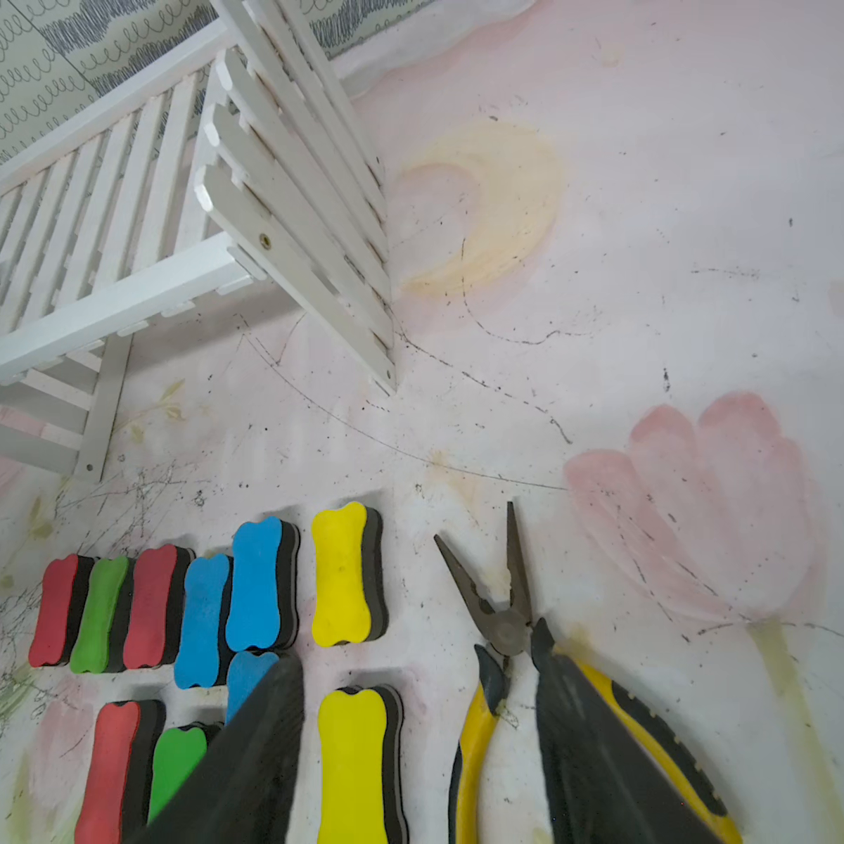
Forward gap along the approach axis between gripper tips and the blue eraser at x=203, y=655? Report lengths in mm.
130
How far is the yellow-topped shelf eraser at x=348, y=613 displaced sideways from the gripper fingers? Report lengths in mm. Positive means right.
-37
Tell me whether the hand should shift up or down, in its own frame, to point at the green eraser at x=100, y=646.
down
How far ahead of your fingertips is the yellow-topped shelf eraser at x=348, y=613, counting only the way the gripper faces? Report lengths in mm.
119
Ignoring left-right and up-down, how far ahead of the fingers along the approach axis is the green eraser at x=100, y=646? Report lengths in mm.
155
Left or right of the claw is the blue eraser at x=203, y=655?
left
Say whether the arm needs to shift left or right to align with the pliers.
right
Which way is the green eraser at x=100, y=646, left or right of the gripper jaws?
left
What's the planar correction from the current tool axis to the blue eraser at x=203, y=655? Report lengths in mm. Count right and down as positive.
(-129, 161)
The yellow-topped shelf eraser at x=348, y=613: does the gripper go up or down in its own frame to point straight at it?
down
